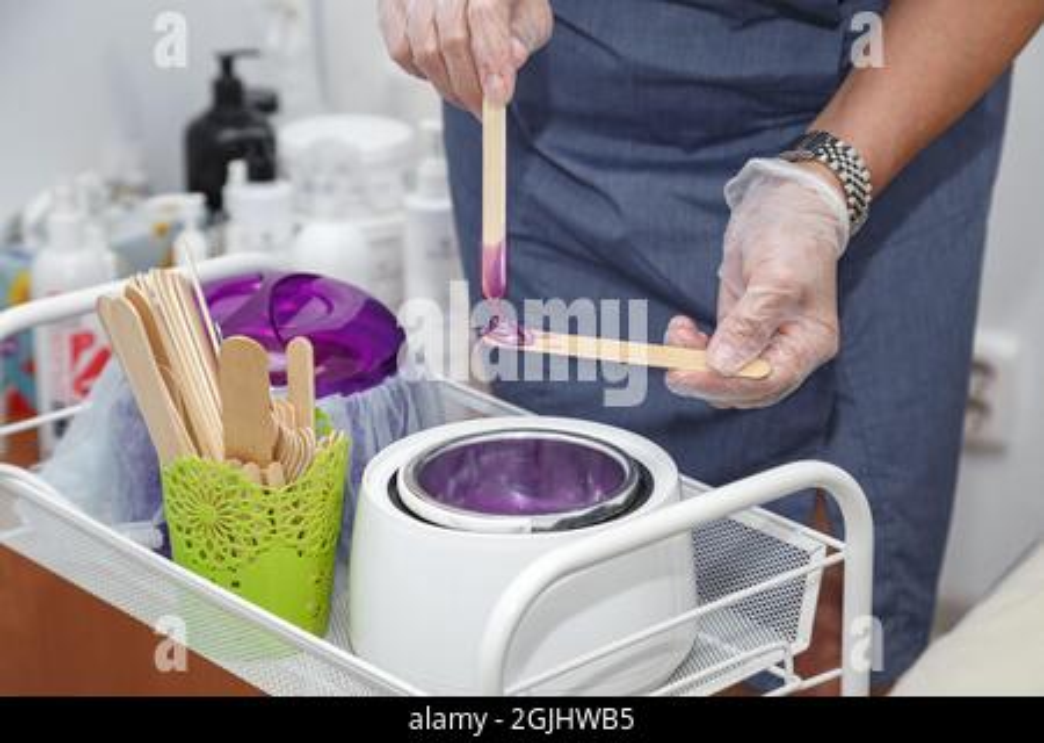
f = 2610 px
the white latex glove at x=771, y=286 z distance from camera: 137 centimeters
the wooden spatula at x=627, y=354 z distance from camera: 129 centimeters
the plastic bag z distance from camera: 139 centimeters
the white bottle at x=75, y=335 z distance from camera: 193 centimeters
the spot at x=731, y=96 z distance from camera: 154 centimeters
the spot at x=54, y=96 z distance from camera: 206 centimeters
